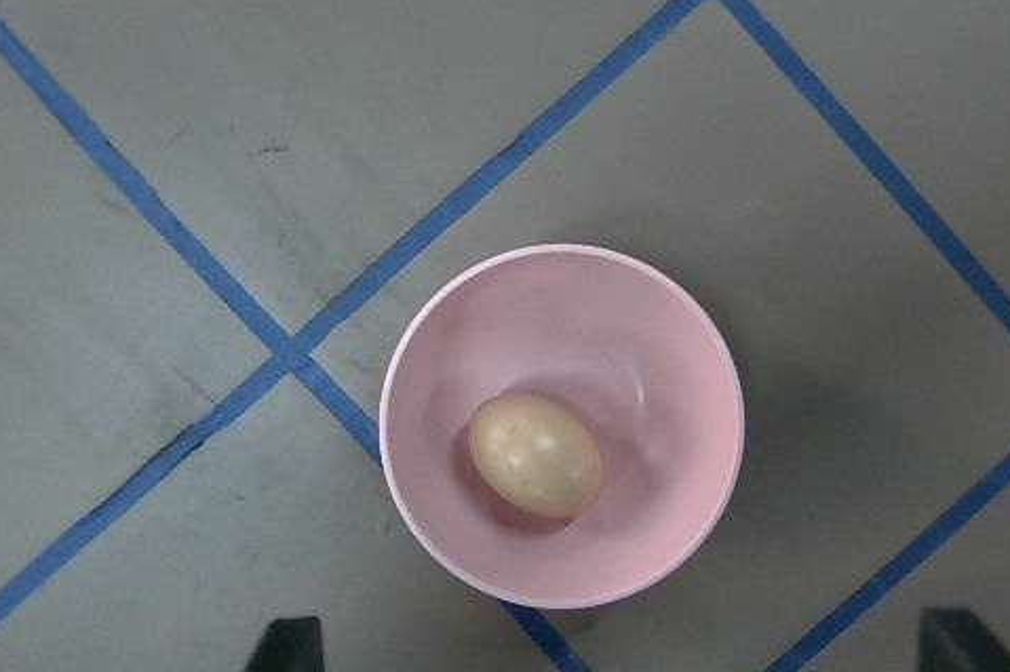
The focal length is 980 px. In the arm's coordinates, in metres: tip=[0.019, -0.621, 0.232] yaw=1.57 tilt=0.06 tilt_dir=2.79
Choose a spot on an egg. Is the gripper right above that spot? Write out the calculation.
Egg: at (534, 451)
Spot straight below the gripper: (559, 409)
Offset right in the image ~ -0.010 m
Offset up in the image ~ -0.014 m
Image right, in the arm's axes = (cos(yaw), sin(yaw)) = (cos(1.57), sin(1.57)) = (0.001, 1.000)
Image up, in the arm's axes = (-sin(yaw), cos(yaw)) = (-1.000, 0.001)
Move = offset right * image right + offset up * image up = -0.010 * (0.001, 1.000) + (-0.014) * (-1.000, 0.001) = (0.014, -0.010) m
Goal = tip + move = (0.019, -0.621) + (0.014, -0.010) = (0.033, -0.631) m
Length of the move = sqrt(0.014**2 + (-0.010)**2) = 0.017 m
Lined up (within 0.02 m)? 0.017 < 0.02, so yes
